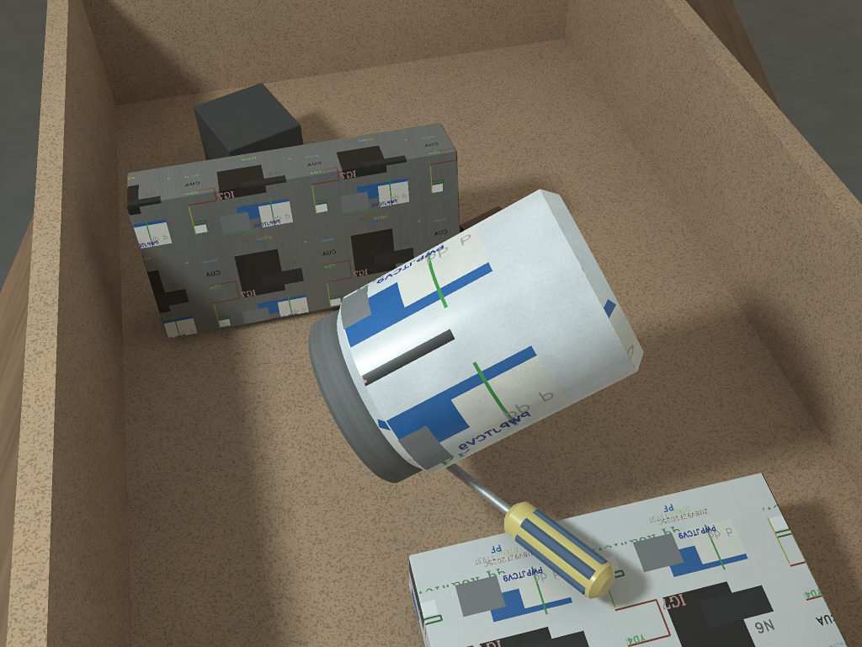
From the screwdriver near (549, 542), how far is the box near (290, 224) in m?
0.238 m
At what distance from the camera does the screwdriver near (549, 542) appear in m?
0.385 m
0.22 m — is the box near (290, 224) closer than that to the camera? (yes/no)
no
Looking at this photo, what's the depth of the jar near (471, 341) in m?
0.357 m
